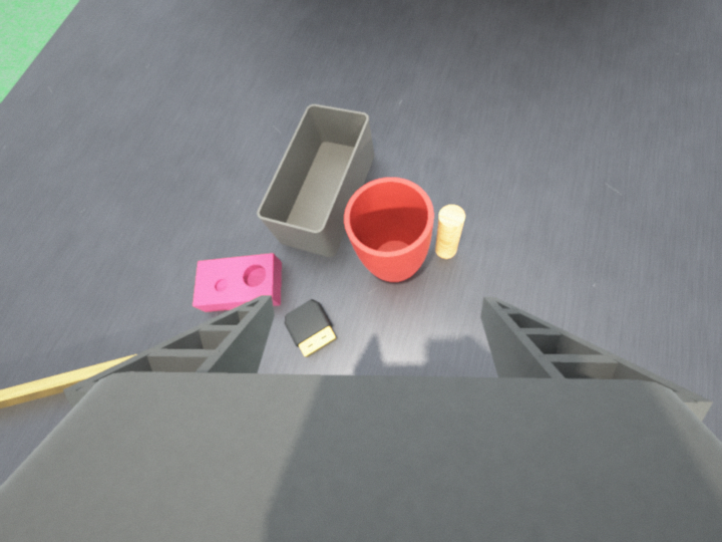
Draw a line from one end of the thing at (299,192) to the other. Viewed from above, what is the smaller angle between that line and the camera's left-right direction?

71°.

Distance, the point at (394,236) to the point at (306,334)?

11.8 cm.

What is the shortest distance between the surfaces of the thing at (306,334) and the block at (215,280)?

1.5 cm.

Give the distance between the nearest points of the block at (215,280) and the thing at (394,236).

8.0 cm.

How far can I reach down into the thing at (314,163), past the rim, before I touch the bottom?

5.0 cm.

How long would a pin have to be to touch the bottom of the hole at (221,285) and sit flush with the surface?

0.3 cm.

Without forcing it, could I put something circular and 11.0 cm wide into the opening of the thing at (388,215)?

Nope.

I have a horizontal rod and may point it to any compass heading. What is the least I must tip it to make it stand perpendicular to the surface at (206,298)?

89°.

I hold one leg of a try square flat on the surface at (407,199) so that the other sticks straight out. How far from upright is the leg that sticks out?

89°.

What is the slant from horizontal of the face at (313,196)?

0°.

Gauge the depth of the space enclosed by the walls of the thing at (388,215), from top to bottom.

8.1 cm.

